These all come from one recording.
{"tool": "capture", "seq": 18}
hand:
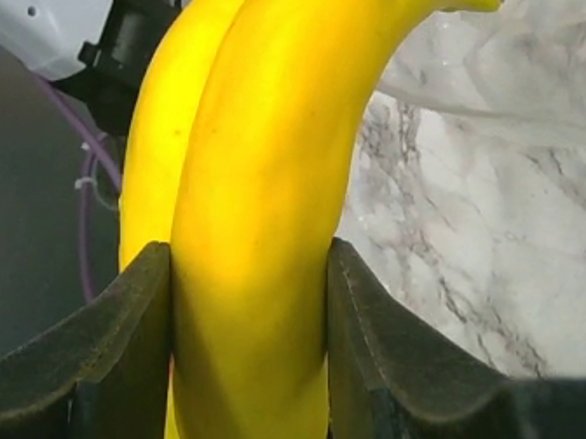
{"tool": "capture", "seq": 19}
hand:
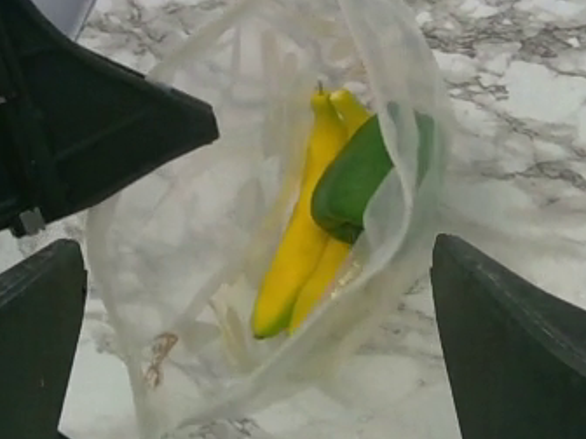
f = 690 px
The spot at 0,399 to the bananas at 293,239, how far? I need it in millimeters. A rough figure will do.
363 mm
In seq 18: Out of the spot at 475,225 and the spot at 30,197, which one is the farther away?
The spot at 30,197
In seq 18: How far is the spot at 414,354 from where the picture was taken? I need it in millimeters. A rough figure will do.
86 mm
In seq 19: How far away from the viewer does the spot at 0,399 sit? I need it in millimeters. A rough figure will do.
105 mm
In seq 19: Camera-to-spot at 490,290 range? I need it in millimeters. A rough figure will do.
109 mm
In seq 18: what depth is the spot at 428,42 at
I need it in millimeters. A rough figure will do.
478 mm
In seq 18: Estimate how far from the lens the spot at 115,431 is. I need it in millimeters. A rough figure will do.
88 mm
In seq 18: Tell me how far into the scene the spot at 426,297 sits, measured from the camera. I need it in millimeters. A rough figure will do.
423 mm
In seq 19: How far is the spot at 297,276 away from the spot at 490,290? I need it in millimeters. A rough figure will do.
349 mm
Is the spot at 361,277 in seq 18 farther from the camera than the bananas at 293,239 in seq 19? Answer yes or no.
No
